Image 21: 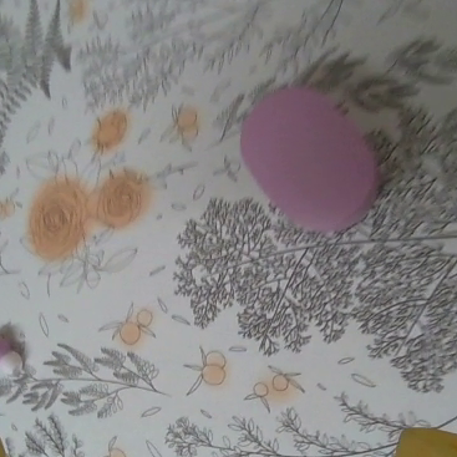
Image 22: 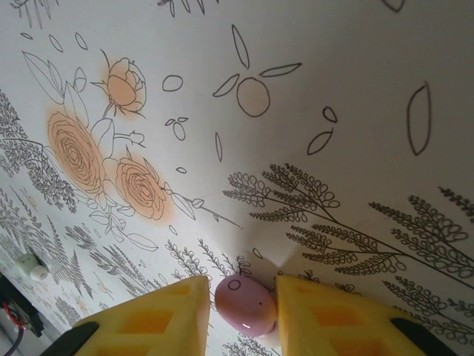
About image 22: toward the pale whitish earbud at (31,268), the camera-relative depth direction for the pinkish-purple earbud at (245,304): farther
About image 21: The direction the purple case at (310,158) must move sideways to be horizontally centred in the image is left.
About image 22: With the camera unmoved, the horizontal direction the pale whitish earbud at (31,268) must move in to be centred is right.
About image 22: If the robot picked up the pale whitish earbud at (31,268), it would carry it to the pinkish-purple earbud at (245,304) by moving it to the right in the frame.
